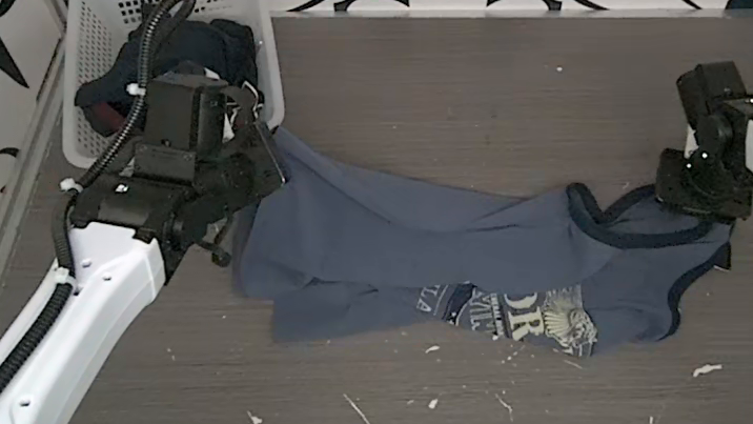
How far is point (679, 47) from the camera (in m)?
1.258
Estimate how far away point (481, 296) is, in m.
0.918
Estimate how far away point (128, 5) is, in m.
1.181
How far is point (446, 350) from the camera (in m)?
0.897
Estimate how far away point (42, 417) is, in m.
0.456
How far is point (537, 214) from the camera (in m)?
0.959
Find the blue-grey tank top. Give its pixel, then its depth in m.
(328, 245), 0.900 m
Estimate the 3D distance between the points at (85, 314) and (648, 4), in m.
1.008
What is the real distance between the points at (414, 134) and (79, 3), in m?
0.507
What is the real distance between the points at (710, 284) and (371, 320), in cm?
40.3
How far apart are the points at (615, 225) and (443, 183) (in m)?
0.224
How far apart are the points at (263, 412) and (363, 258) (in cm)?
19.5
